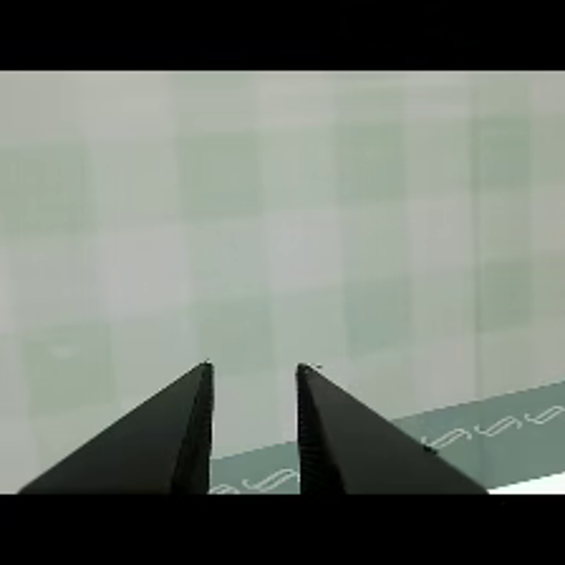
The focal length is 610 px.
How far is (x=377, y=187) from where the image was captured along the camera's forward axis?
307 millimetres

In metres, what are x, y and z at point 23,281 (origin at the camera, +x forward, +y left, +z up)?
(0.261, 0.103, 0.005)

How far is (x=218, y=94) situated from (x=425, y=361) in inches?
6.93

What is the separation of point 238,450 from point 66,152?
16.2cm

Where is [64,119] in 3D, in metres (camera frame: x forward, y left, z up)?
(0.257, 0.085, 0.073)

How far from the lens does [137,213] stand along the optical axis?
272mm

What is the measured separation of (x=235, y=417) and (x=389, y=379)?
8.6 cm

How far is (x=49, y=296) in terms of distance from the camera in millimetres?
265

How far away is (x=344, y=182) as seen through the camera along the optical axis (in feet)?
0.987

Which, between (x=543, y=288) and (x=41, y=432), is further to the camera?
(x=543, y=288)

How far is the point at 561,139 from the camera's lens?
33.7 centimetres

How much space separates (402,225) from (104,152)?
0.499ft

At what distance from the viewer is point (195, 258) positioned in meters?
0.283

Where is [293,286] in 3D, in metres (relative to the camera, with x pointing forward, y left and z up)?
(0.300, -0.015, 0.003)

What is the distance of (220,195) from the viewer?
28.3cm

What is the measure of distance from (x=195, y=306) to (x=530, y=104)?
0.212 metres

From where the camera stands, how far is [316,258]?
30.2cm

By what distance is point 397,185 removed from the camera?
0.310 metres

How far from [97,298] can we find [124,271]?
0.017 metres
